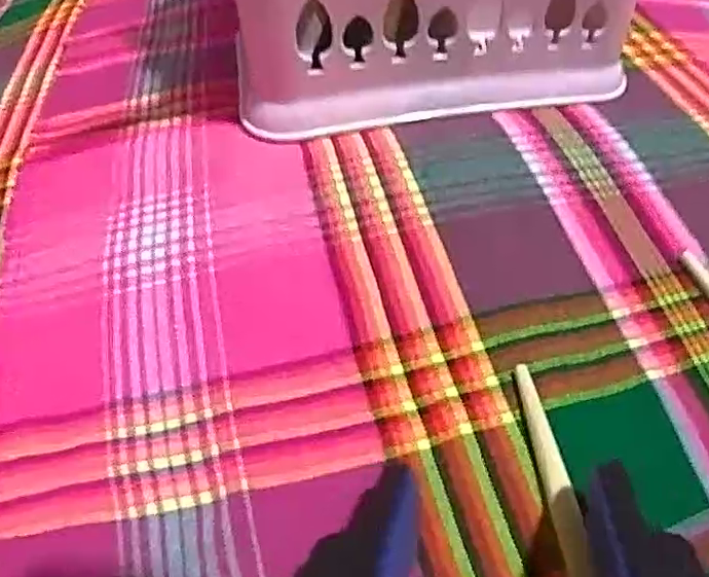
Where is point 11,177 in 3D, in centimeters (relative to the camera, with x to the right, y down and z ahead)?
(-13.1, -4.1, 20.9)

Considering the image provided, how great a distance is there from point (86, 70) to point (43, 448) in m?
0.18

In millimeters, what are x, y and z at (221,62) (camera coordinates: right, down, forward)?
(-58, -92, 246)

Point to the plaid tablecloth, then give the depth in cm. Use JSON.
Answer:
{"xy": [118, 271], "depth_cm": 17.6}

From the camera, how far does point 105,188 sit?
0.658ft

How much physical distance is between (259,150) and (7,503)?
132mm

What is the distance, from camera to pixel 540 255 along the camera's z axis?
17.0 centimetres

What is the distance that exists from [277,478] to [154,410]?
36 mm

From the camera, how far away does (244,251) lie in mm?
177

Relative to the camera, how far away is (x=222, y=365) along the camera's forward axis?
6.08 inches

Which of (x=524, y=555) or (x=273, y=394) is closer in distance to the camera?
(x=524, y=555)

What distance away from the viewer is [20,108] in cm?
24.1

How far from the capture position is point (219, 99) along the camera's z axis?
0.23m

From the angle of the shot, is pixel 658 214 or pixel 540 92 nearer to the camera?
pixel 658 214

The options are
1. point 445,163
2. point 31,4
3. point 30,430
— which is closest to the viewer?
point 30,430

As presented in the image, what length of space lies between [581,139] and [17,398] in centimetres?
19.3

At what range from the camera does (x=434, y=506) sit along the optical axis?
0.422 feet

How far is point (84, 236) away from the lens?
0.613ft
